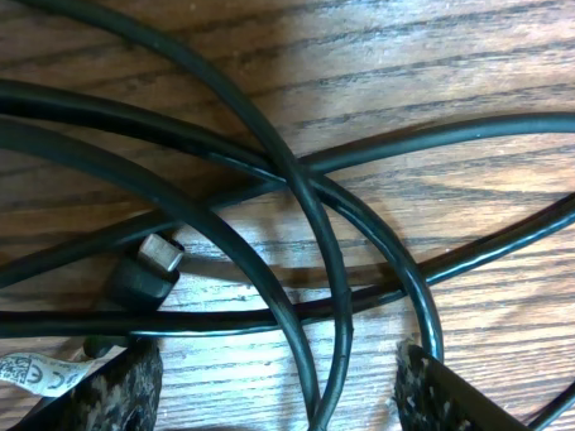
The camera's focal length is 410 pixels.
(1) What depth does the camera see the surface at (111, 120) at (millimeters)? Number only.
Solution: 70
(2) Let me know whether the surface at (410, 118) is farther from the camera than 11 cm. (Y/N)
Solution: N
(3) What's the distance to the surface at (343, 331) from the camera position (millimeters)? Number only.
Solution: 95
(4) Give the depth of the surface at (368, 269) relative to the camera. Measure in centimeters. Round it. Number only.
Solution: 10
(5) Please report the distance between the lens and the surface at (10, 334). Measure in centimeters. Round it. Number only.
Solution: 8
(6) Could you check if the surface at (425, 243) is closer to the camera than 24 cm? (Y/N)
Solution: Y
